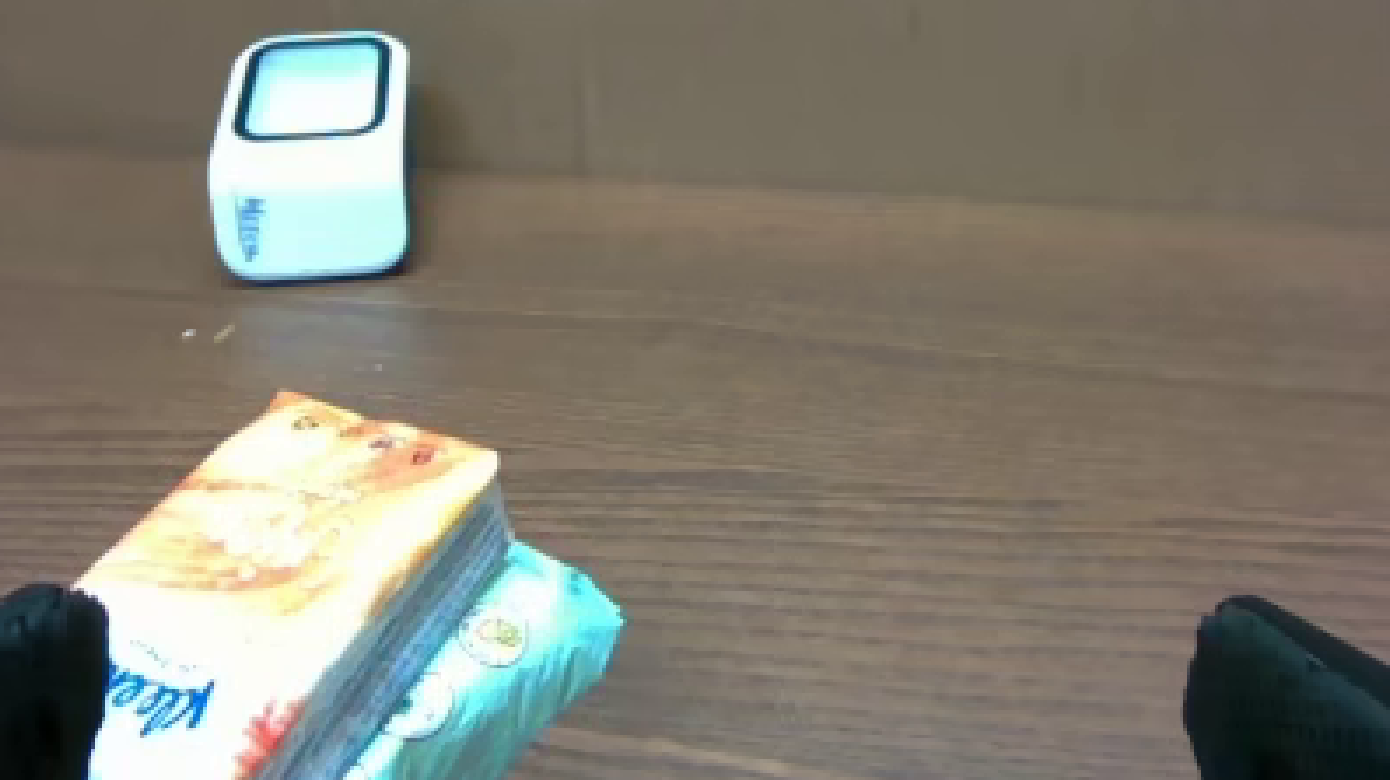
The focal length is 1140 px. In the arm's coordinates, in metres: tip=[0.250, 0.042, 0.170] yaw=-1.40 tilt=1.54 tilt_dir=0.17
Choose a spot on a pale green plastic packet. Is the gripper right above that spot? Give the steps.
Pale green plastic packet: at (516, 662)
Going straight down, the gripper lands: below the image
Offset right in the image ≈ -0.024 m
Offset up in the image ≈ 0.072 m
Image right, in the arm's axes = (cos(yaw), sin(yaw)) = (cos(-1.40), sin(-1.40)) = (0.170, -0.985)
Image up, in the arm's axes = (-sin(yaw), cos(yaw)) = (0.985, 0.170)
Move = offset right × image right + offset up × image up = -0.024 × (0.170, -0.985) + 0.072 × (0.985, 0.170) = (0.067, 0.036) m
New position = tip + move = (0.250, 0.042) + (0.067, 0.036) = (0.317, 0.078) m
Length of the move = √(0.067² + 0.036²) = 0.076 m
Lined up (within 0.02 m)? 0.076 ≥ 0.02, so no
